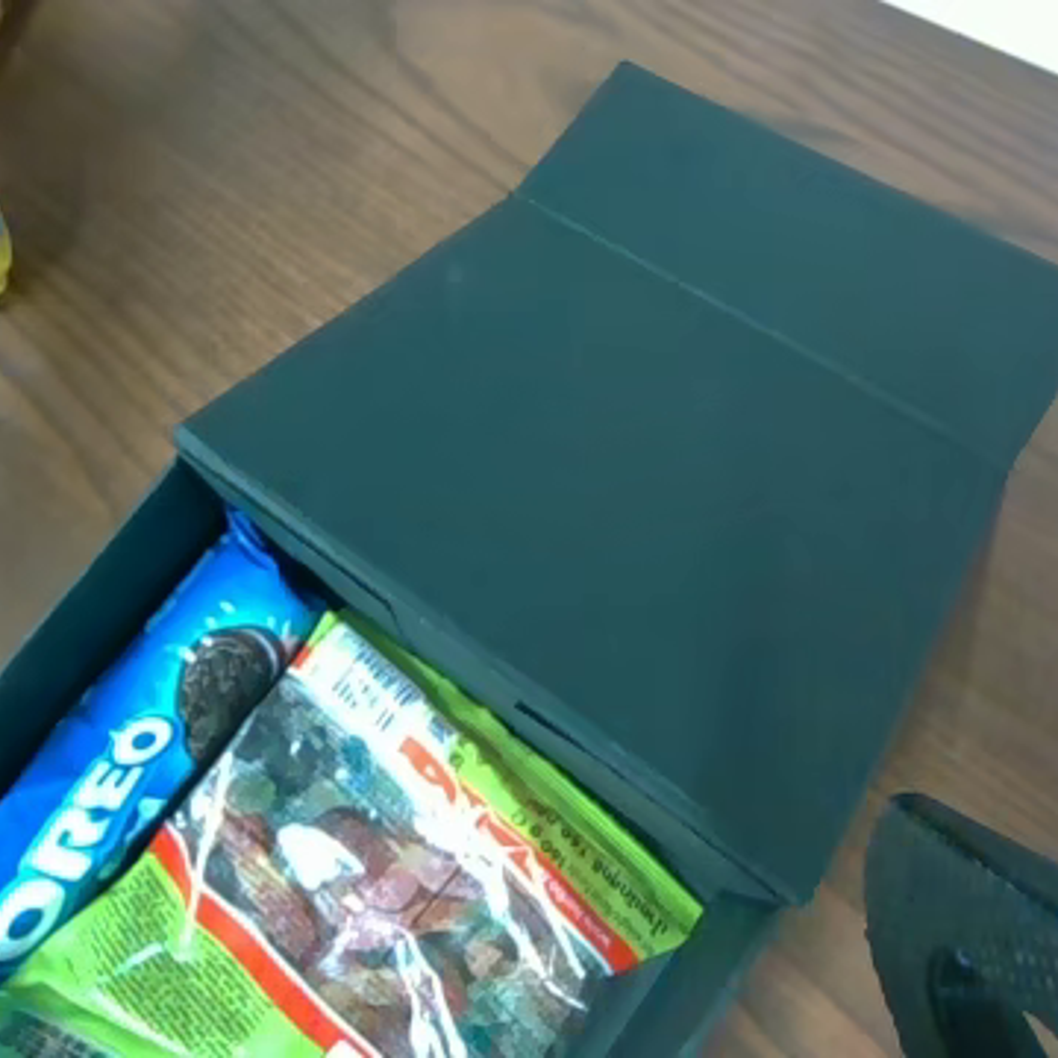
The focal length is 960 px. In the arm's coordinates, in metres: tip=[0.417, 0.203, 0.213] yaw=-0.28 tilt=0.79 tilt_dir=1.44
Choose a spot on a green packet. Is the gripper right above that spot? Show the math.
Green packet: at (386, 897)
Going straight down, the gripper lands at: (489, 872)
Offset right in the picture ≈ -0.030 m
Offset up in the picture ≈ -0.008 m
Picture right, in the arm's axes = (cos(yaw), sin(yaw)) = (cos(-0.28), sin(-0.28)) = (0.961, -0.276)
Picture up, in the arm's axes = (-sin(yaw), cos(yaw)) = (0.276, 0.961)
Move = offset right × picture right + offset up × picture up = -0.030 × (0.961, -0.276) + (-0.008) × (0.276, 0.961) = (-0.031, 0.001) m
Goal = tip + move = (0.417, 0.203) + (-0.031, 0.001) = (0.386, 0.204) m
Distance to move = √((-0.031)² + 0.001²) = 0.031 m
Lined up (within 0.02 m)? 0.031 ≥ 0.02, so no
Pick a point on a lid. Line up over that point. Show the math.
Lid: at (642, 442)
Going straight down, the gripper lands at: (489, 872)
Offset right in the picture ≈ 0.050 m
Offset up in the picture ≈ 0.125 m
Picture right, in the arm's axes = (cos(yaw), sin(yaw)) = (cos(-0.28), sin(-0.28)) = (0.961, -0.276)
Picture up, in the arm's axes = (-sin(yaw), cos(yaw)) = (0.276, 0.961)
Move = offset right × picture right + offset up × picture up = 0.050 × (0.961, -0.276) + 0.125 × (0.276, 0.961) = (0.083, 0.106) m
Goal = tip + move = (0.417, 0.203) + (0.083, 0.106) = (0.500, 0.309) m
Distance to move = √(0.083² + 0.106²) = 0.135 m
Lined up before the move (within 0.02 m)? 0.135 ≥ 0.02, so no
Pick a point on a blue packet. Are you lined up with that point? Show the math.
Blue packet: at (33, 862)
Going straight down, the gripper lands at: (489, 872)
Offset right in the picture ≈ -0.133 m
Offset up in the picture ≈ 0.001 m
Picture right, in the arm's axes = (cos(yaw), sin(yaw)) = (cos(-0.28), sin(-0.28)) = (0.961, -0.276)
Picture up, in the arm's axes = (-sin(yaw), cos(yaw)) = (0.276, 0.961)
Move = offset right × picture right + offset up × picture up = -0.133 × (0.961, -0.276) + 0.001 × (0.276, 0.961) = (-0.128, 0.038) m
Goal = tip + move = (0.417, 0.203) + (-0.128, 0.038) = (0.289, 0.241) m
Distance to move = √((-0.128)² + 0.038²) = 0.134 m
Lined up (within 0.02 m)? 0.134 ≥ 0.02, so no
